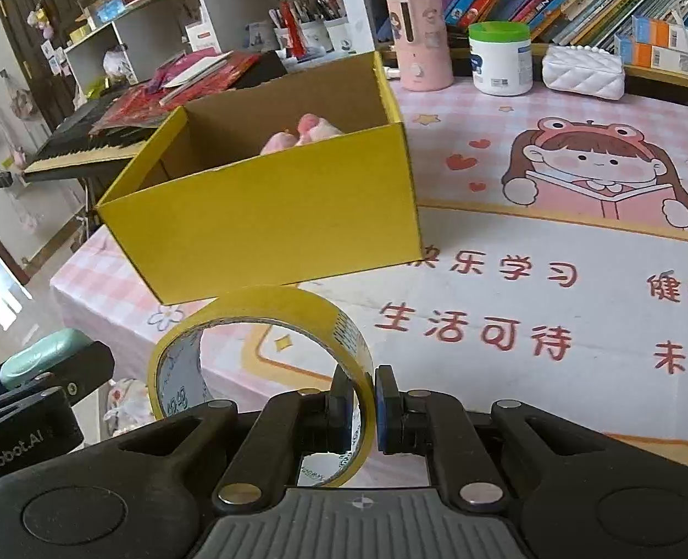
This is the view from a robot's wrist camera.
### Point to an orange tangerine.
not in this picture

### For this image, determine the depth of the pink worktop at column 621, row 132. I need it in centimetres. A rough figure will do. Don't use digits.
thirty-nine centimetres

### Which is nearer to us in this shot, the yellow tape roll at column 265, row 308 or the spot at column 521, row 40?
the yellow tape roll at column 265, row 308

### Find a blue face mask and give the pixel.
not in frame

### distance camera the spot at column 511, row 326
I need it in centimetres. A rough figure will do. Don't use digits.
twenty-five centimetres

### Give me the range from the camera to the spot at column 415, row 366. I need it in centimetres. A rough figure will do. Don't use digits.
twenty-five centimetres

